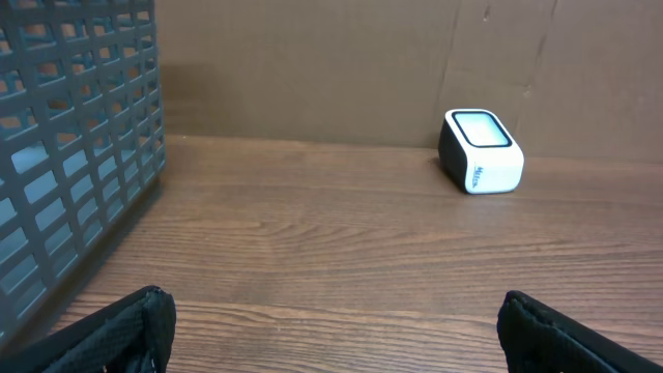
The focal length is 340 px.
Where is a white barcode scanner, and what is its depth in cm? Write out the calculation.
Position in the image: (482, 159)
Endpoints: (438, 151), (521, 151)
Apparent span = 521 - 438 = 83 px
True span ≈ 11.9 cm
Distance from the camera = focal length * true span / apparent span = 340 * 11.9 / 83 = 48.7 cm
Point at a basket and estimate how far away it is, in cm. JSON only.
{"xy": [81, 128], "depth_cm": 26.0}
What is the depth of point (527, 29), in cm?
52.4
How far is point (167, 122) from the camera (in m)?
0.65
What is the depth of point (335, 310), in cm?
30.0
